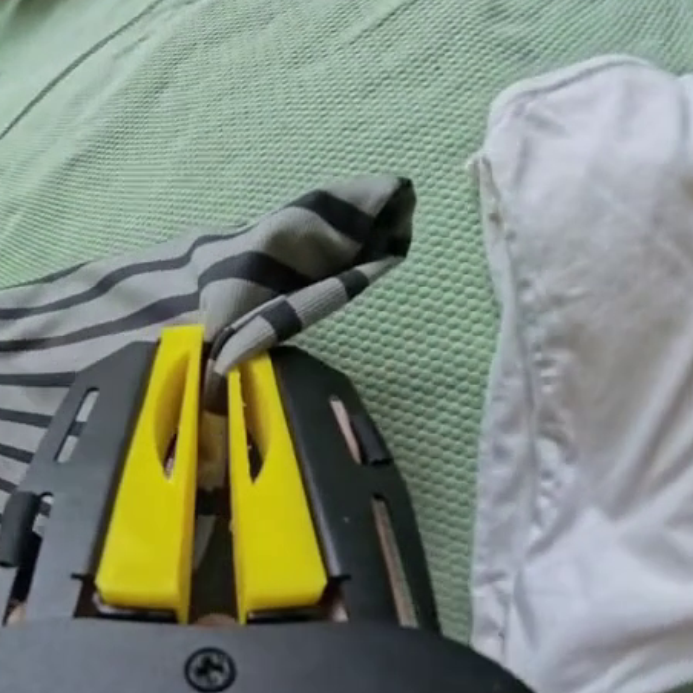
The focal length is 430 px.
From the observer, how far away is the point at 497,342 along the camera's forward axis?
0.758ft

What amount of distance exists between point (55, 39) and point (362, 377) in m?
0.78

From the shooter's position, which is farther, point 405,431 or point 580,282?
point 405,431

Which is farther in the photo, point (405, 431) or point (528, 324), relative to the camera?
point (405, 431)

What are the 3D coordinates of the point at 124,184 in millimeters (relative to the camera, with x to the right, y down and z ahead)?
(-205, -158, 351)

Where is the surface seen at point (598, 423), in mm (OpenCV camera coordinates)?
(125, 36, 194)

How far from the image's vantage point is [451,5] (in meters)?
0.29

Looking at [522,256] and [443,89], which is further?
[443,89]

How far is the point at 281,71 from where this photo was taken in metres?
0.32

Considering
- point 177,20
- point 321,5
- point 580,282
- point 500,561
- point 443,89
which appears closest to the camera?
point 580,282

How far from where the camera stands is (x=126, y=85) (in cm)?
37.8

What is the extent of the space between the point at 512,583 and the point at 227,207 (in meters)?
0.30

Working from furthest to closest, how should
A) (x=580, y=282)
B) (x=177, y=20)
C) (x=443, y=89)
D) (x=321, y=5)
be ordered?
1. (x=177, y=20)
2. (x=321, y=5)
3. (x=443, y=89)
4. (x=580, y=282)

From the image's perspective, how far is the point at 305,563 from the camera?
65 mm

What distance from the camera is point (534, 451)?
0.694 feet

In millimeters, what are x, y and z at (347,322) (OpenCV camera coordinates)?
(1, -14, 256)

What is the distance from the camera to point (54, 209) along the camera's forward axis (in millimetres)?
372

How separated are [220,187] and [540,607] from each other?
0.34 m

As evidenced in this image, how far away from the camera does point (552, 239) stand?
0.19 m

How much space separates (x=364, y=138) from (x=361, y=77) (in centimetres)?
6.3

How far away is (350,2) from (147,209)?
26.7 cm

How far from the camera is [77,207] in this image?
362 millimetres

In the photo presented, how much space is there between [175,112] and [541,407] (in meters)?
0.39
